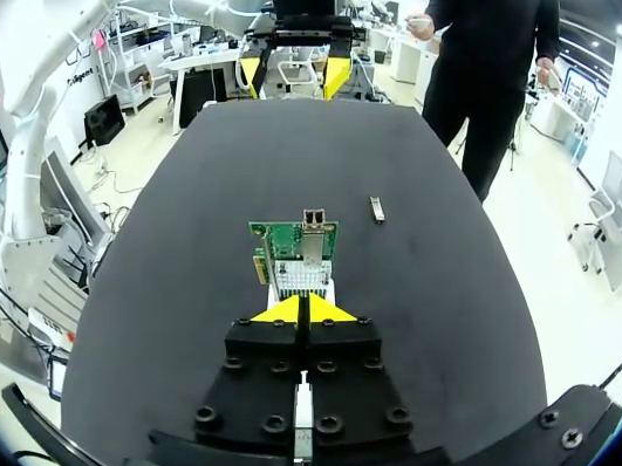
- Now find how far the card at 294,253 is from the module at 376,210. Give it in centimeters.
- It's about 23.3 centimeters.
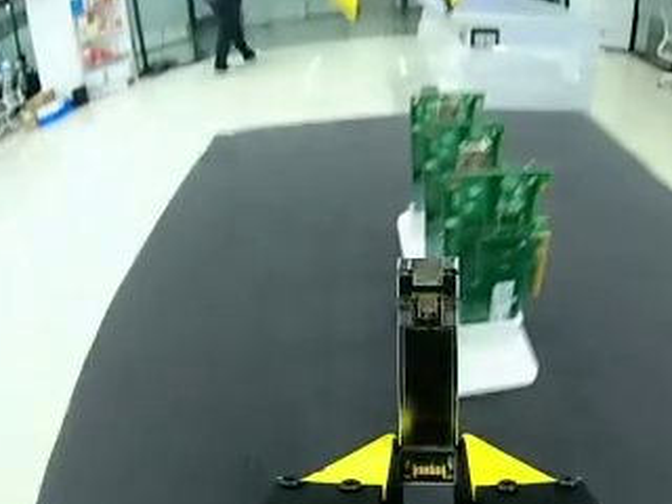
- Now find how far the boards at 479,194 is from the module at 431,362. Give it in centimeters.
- It's about 14.6 centimeters.
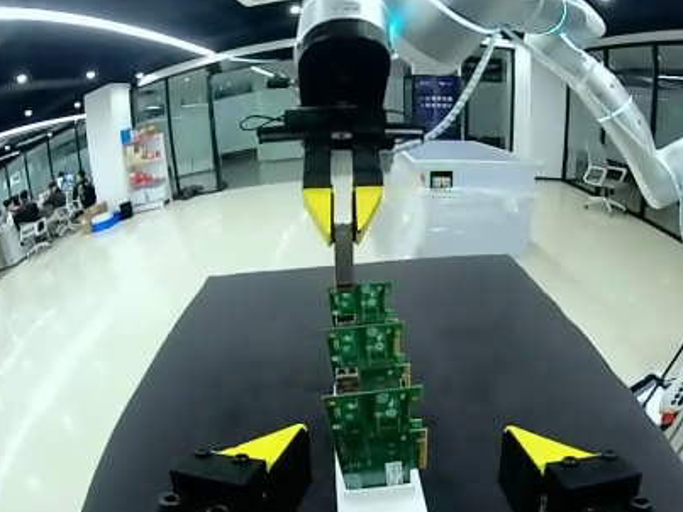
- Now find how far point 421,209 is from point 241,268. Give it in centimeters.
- It's about 142.3 centimeters.
